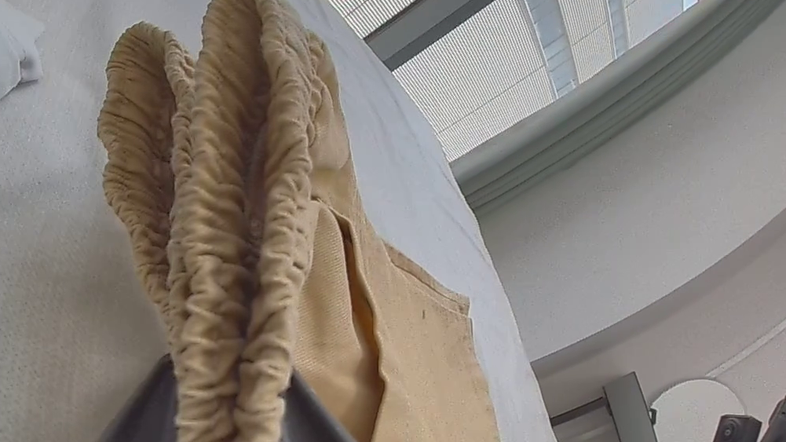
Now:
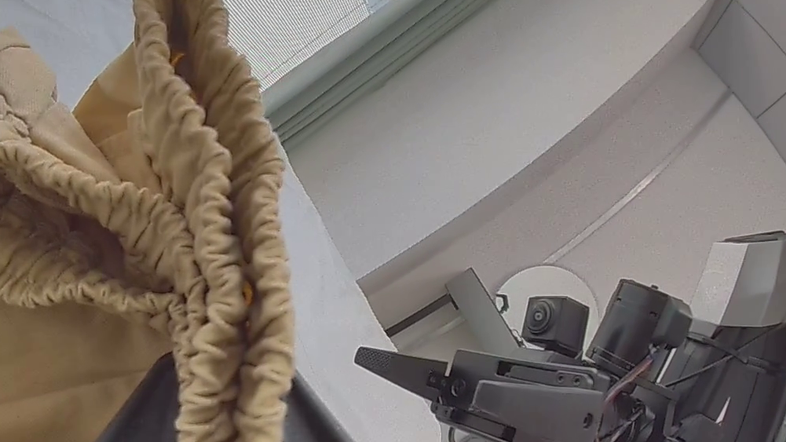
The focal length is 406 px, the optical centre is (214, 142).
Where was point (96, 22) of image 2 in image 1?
[359, 96]
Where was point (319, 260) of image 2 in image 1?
[512, 340]
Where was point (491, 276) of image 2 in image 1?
[652, 384]
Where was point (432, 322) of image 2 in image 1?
[584, 423]
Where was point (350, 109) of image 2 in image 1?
[535, 188]
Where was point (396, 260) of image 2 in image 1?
[561, 353]
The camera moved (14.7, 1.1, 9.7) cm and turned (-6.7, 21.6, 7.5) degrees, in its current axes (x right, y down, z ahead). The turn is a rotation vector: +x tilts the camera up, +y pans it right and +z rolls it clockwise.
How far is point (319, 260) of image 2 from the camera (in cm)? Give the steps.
Same point in image 1: (512, 340)
Lens distortion: too large to triangulate
Depth ≈ 82.4 cm
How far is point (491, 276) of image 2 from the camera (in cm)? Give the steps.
Same point in image 1: (652, 384)
Lens distortion: too large to triangulate
Depth ≈ 202.4 cm
